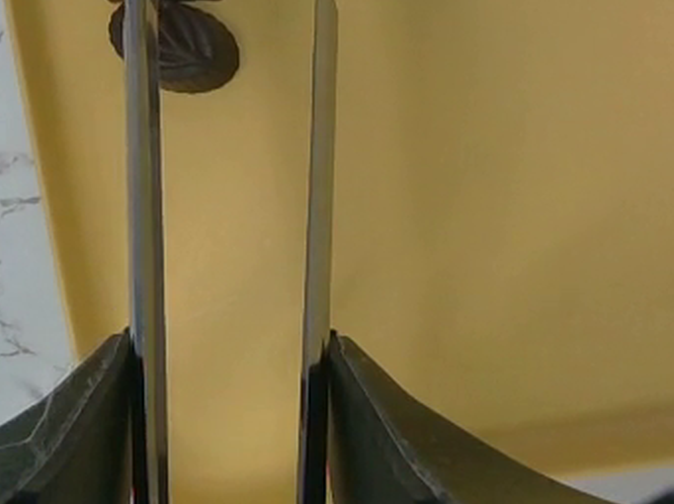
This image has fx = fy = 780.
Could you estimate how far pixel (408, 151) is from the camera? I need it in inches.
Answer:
That's 8.2 in.
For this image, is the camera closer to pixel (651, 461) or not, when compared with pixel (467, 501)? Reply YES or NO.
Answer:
NO
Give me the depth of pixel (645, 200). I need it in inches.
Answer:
Close to 7.9 in.
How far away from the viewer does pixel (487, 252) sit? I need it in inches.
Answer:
Close to 8.1 in.
